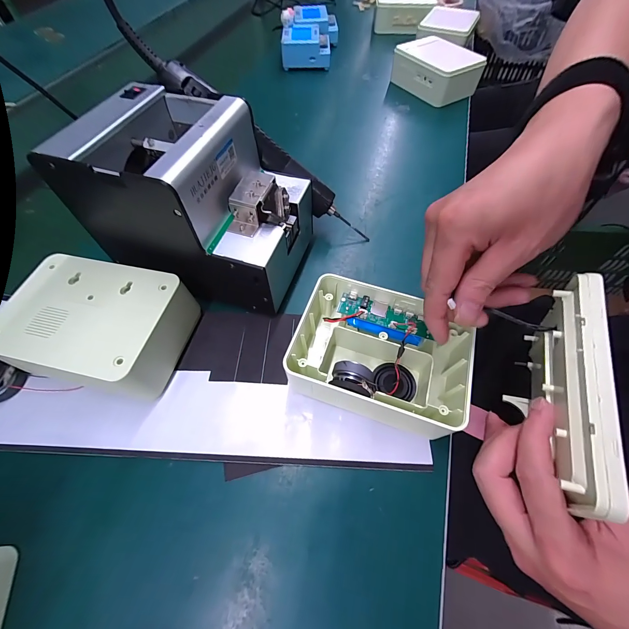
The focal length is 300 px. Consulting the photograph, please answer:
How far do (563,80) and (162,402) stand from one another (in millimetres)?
379

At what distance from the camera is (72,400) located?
0.263m

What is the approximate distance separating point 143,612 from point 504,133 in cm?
107.6

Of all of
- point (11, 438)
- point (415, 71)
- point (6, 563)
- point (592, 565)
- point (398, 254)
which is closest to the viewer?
point (592, 565)

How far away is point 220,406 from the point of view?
26.2 cm

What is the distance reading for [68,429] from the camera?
0.253 metres

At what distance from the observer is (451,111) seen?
547mm

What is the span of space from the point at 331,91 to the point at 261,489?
757mm

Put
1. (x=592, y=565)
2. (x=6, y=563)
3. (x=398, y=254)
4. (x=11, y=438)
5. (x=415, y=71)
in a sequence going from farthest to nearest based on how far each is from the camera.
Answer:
(x=415, y=71)
(x=398, y=254)
(x=11, y=438)
(x=6, y=563)
(x=592, y=565)

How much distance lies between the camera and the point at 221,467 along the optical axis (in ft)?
0.784

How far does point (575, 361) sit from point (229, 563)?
0.844 feet

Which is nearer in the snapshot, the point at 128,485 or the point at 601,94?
the point at 601,94

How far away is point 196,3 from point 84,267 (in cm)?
116.9

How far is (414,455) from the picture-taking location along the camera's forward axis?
9.57 inches

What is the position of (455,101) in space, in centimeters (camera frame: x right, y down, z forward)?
(25.9, -39.0, 55.0)

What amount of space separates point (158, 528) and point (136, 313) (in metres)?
0.165

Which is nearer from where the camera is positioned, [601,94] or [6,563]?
[601,94]

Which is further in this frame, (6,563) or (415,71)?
(415,71)

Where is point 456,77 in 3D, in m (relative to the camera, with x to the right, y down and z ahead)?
(0.244, -0.407, 0.515)

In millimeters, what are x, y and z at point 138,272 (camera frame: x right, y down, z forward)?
(-159, -38, 270)

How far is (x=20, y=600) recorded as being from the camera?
0.656 feet

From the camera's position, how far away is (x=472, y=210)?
178 mm

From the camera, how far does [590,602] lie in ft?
0.509
